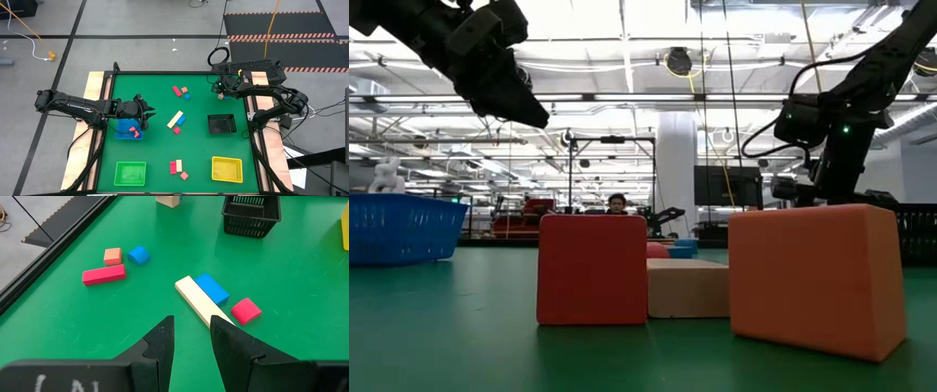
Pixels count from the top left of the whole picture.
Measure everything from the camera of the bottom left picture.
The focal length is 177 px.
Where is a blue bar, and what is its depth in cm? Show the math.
Position in the image: (211, 288)
Endpoints: (199, 276), (225, 301)
Size in pixels = √((225 − 199)² + (301 − 276)²) = 36 px
Physical size ≈ 6.1 cm
Distance = focal length × physical size ÷ size in pixels = 177 × 6.1 ÷ 36 = 30.0 cm
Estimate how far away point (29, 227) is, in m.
1.99
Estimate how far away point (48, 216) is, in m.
2.10
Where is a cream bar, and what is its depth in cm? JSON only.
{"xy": [198, 299], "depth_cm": 27.8}
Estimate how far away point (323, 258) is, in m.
0.33
